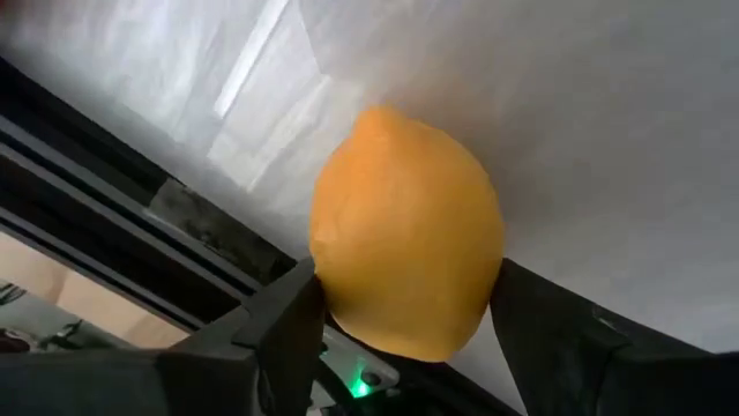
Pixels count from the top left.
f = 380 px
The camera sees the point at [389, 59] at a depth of 10.4 centimetres.
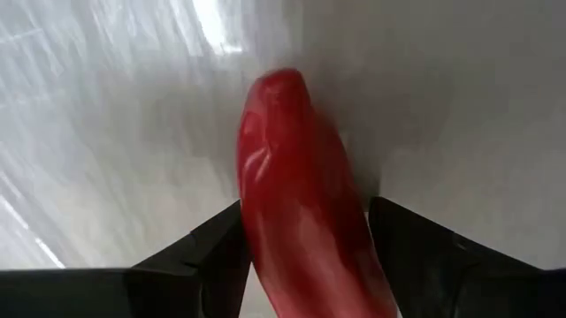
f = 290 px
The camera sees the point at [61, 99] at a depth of 9.8 centimetres.
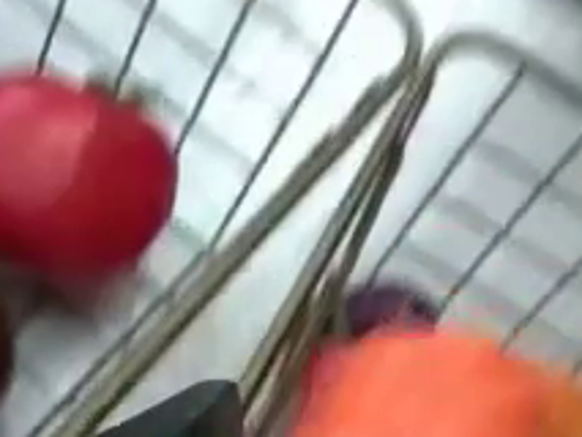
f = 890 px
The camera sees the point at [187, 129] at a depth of 36.9 centimetres.
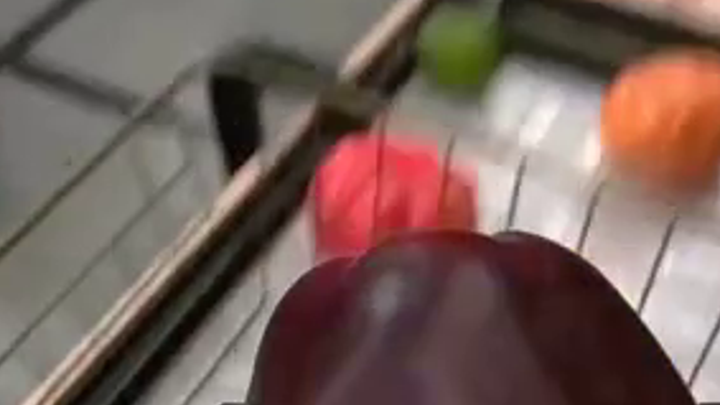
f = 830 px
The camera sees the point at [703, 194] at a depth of 45.4 centimetres.
